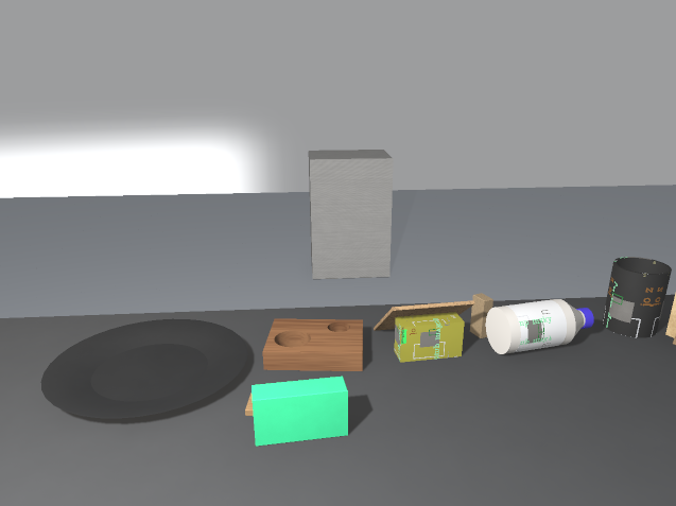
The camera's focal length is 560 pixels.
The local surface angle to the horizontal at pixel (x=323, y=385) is 0 deg.
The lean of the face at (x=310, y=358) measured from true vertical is 2 deg.
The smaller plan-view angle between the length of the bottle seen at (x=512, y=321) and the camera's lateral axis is 16 deg.
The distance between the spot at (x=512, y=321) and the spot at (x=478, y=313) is 8 cm.
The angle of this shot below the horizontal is 19 deg.
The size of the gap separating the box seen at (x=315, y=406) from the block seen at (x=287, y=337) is 11 cm.
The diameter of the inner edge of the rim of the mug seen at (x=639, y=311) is 7 cm.
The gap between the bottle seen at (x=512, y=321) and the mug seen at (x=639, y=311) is 5 cm.
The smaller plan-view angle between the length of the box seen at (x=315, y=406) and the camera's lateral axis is 10 deg.
